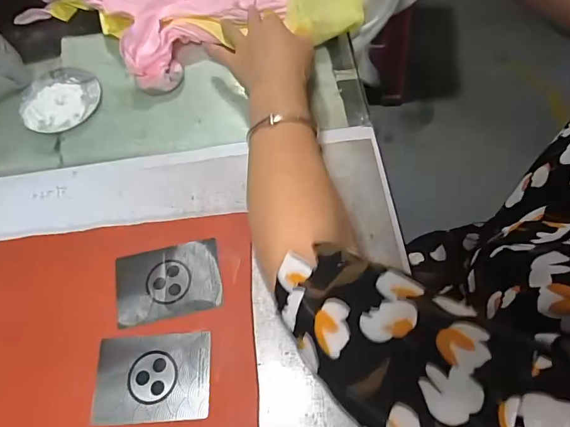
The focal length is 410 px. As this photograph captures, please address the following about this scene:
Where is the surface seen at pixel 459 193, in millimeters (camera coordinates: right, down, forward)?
(572, -65, 1286)

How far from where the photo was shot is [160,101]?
44.6 cm

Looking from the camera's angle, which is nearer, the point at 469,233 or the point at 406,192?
the point at 469,233

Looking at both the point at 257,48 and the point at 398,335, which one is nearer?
the point at 398,335

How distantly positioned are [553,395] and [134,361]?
0.292 metres

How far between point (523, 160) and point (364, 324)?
1279 mm

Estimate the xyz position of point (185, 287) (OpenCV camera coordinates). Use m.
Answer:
(-0.083, 0.062, 0.349)

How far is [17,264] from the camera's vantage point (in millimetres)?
363

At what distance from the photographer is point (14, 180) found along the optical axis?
1.372 ft

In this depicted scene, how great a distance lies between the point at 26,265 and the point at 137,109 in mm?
189

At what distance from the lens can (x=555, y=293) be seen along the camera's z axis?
0.551 feet

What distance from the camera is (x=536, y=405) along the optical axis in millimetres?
133

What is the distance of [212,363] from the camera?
32.7 cm

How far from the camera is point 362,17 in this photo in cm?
45.4

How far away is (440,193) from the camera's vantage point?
4.249 feet

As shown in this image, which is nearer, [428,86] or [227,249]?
[227,249]

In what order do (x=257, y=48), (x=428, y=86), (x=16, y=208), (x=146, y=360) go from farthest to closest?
(x=428, y=86) > (x=16, y=208) > (x=257, y=48) > (x=146, y=360)

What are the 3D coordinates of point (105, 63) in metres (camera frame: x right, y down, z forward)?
(-0.204, -0.172, 0.482)

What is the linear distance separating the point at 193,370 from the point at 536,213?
27.0 centimetres

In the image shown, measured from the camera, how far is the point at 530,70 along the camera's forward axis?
46.89 inches

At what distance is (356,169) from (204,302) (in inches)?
7.28

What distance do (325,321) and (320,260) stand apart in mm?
35

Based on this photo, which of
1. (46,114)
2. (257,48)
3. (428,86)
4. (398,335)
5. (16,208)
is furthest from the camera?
(428,86)
